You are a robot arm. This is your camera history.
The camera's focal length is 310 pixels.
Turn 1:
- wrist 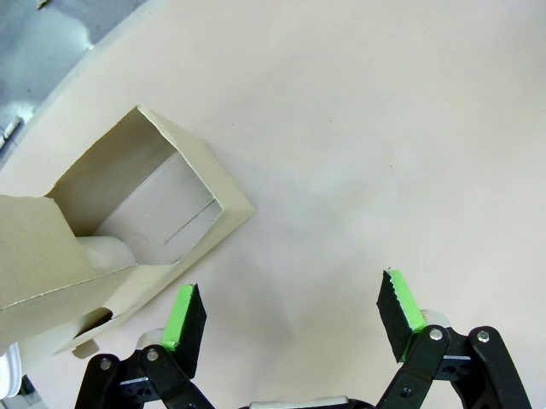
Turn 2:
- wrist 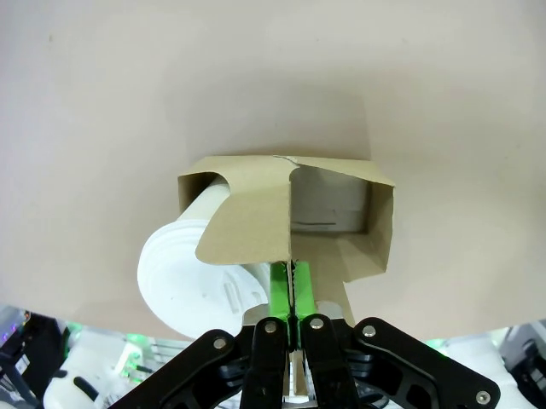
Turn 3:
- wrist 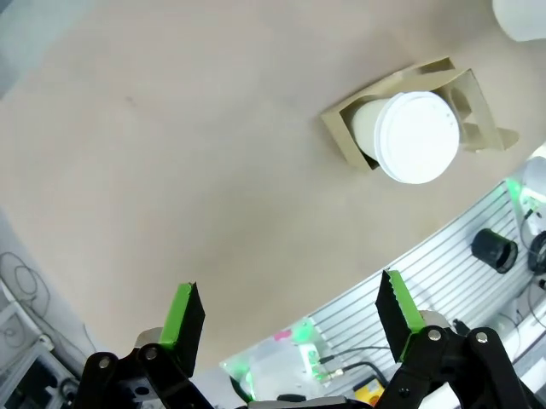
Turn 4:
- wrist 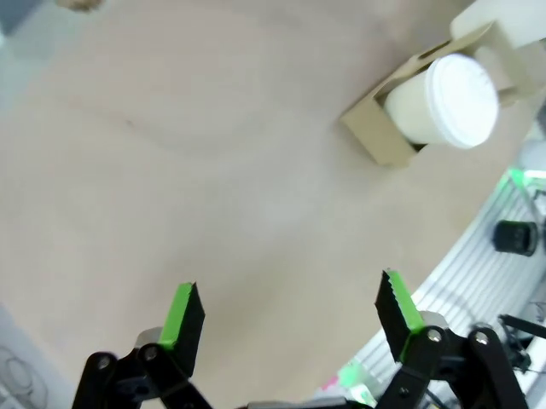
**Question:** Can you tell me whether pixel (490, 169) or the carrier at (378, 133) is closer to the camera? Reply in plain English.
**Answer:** The nearer to the camera, of pixel (490, 169) and the carrier at (378, 133), is the carrier at (378, 133).

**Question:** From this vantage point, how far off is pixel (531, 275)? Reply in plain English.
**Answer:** Relative to the camera, pixel (531, 275) sits at a depth of 67.3 centimetres.

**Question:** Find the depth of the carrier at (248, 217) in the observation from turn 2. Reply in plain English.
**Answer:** The camera's distance to the carrier at (248, 217) in the observation from turn 2 comes out to 17.8 centimetres.

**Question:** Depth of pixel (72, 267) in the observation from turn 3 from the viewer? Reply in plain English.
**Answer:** The estimated depth of pixel (72, 267) in the observation from turn 3 from the camera is 44.1 centimetres.

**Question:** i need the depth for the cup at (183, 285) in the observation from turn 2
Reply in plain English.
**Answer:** The photo places the cup at (183, 285) in the observation from turn 2 at a depth of 17.4 centimetres.

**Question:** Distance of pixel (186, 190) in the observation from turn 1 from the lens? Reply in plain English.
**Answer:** The distance between the lens and pixel (186, 190) in the observation from turn 1 is 25.2 centimetres.

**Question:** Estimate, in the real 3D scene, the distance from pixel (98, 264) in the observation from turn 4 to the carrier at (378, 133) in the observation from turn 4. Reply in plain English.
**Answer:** The segment joining pixel (98, 264) in the observation from turn 4 and the carrier at (378, 133) in the observation from turn 4 has a length of 37.6 centimetres.

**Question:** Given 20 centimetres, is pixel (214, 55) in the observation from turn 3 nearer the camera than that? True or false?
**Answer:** false

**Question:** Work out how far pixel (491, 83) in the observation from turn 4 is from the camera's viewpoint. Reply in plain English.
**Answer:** As far as I can tell, pixel (491, 83) in the observation from turn 4 is 23.5 centimetres from the camera.

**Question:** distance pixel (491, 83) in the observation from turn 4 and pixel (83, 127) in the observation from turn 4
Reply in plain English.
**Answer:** The actual distance between pixel (491, 83) in the observation from turn 4 and pixel (83, 127) in the observation from turn 4 is close to 47.0 centimetres.

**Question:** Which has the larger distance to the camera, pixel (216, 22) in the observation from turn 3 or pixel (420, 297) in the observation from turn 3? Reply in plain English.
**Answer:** Of pixel (216, 22) in the observation from turn 3 and pixel (420, 297) in the observation from turn 3, the more remote from the camera is pixel (420, 297) in the observation from turn 3.

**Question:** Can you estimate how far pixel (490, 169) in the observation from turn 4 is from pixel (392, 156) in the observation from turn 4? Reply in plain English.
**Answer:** The straight-line distance between pixel (392, 156) in the observation from turn 4 and pixel (490, 169) in the observation from turn 4 is 25.4 centimetres.

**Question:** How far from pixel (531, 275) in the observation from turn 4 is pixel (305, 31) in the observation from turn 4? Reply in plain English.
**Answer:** Straight-line distance, pixel (305, 31) in the observation from turn 4 to pixel (531, 275) in the observation from turn 4: 89.9 centimetres.

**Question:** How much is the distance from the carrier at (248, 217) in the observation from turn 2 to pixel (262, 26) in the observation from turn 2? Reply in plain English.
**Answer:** A string stretched from the carrier at (248, 217) in the observation from turn 2 to pixel (262, 26) in the observation from turn 2 would measure 21.0 centimetres.

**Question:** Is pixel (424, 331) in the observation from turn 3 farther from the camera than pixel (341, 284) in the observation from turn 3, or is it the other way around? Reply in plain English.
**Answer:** Out of pixel (424, 331) in the observation from turn 3 and pixel (341, 284) in the observation from turn 3, the one further from the camera is pixel (341, 284) in the observation from turn 3.

